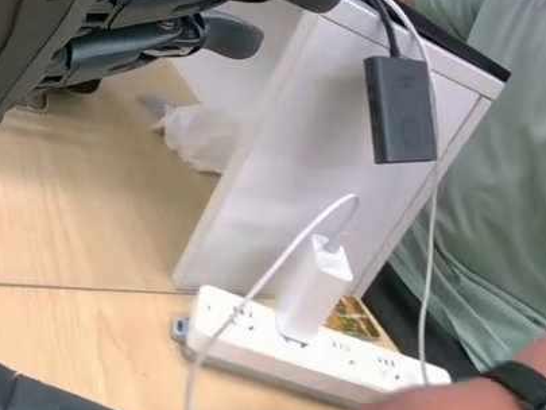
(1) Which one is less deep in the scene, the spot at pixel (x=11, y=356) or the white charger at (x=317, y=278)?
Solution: spot at pixel (x=11, y=356)
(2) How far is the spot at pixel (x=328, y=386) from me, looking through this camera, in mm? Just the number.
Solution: 463
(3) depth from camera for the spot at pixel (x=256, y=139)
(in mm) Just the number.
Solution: 436
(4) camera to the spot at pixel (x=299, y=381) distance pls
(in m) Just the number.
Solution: 0.457
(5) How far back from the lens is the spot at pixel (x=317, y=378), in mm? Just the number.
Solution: 458
